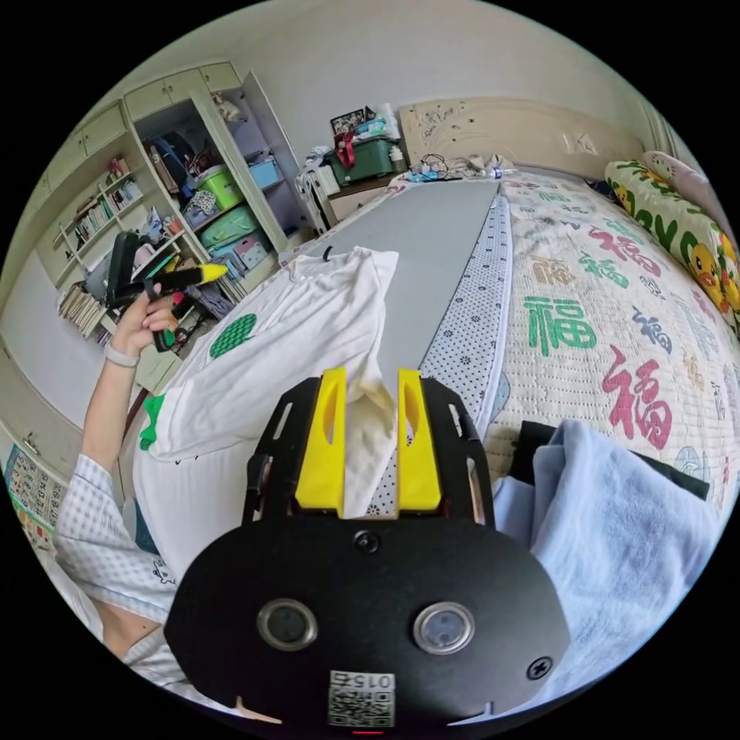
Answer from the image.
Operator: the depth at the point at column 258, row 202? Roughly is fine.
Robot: ~6 feet
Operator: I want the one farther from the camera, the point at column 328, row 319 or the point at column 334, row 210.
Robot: the point at column 334, row 210
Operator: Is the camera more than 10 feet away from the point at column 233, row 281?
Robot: no
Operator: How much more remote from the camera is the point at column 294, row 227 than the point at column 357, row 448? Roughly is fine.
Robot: ~8 feet
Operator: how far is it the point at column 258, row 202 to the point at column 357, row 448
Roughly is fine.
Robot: ~10 feet
